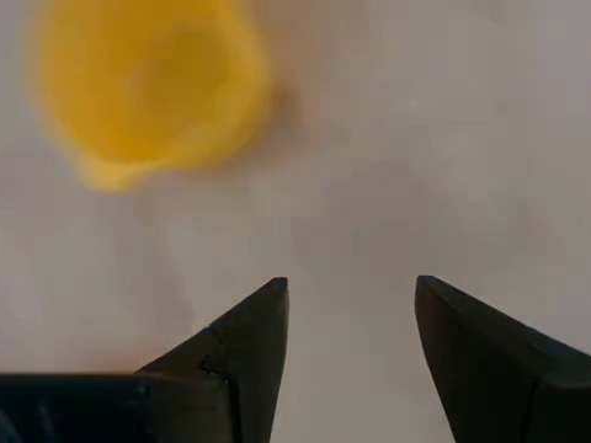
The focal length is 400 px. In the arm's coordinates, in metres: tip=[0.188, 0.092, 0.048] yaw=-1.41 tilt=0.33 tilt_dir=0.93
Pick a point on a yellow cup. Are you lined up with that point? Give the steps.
Yellow cup: pixel (150, 85)
Spot straight below the gripper: (370, 254)
Gap right in the picture ~ -0.096 m
Gap up in the picture ~ 0.071 m
Picture right, in the arm's axes = (cos(yaw), sin(yaw)) = (cos(-1.41), sin(-1.41)) = (0.160, -0.987)
Picture up, in the arm's axes = (-sin(yaw), cos(yaw)) = (0.987, 0.160)
Move = gap right * picture right + gap up * picture up = -0.096 * (0.160, -0.987) + 0.071 * (0.987, 0.160) = (0.055, 0.106) m
New position = tip + move = (0.188, 0.092) + (0.055, 0.106) = (0.243, 0.198) m
Distance to move = sqrt(0.055**2 + 0.106**2) = 0.119 m
Lined up (within 0.02 m)? 0.119 >= 0.02, so no
